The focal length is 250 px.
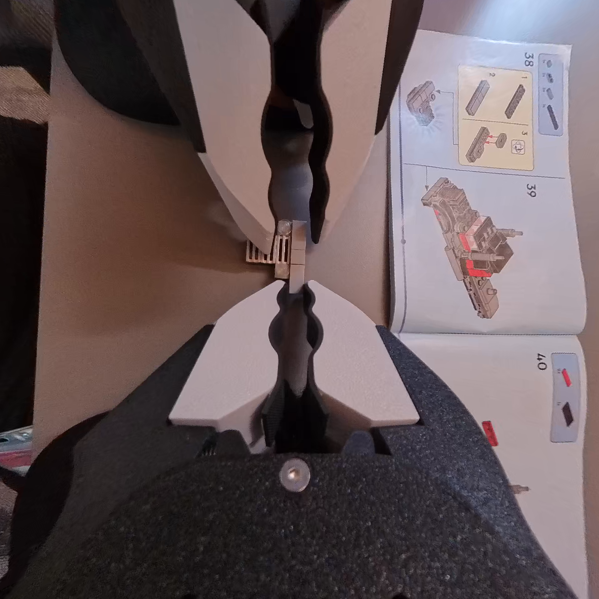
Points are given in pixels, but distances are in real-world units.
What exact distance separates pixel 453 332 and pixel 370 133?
122mm

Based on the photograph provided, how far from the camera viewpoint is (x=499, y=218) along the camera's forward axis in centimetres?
16.3

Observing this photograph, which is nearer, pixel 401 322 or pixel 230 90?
pixel 230 90

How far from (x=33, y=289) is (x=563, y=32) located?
0.420 metres

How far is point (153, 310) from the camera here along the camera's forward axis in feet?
0.462

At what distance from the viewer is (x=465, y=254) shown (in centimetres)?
15.9

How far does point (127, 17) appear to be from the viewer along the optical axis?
6.7cm

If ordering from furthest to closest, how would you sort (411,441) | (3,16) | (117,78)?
(3,16)
(117,78)
(411,441)

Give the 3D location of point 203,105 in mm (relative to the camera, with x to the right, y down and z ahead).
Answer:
(-32, -64, 84)

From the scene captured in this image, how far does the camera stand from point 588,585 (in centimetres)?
15.4

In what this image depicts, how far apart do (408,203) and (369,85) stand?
0.076 m

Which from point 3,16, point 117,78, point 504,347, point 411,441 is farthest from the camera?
point 3,16

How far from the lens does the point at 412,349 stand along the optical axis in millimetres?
153

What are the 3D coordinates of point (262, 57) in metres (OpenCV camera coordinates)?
(-0.012, -0.078, 0.082)

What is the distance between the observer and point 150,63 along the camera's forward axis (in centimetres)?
7.4

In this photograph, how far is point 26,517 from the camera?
11.3 centimetres

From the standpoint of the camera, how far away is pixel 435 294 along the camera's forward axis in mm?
155

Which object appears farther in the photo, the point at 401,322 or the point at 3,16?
the point at 3,16

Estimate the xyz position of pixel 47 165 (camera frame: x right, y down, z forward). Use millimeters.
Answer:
(-139, -74, 140)

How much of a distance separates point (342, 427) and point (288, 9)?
0.147m

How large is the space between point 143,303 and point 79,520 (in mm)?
111

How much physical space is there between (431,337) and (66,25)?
25.8cm

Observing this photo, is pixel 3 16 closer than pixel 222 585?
No
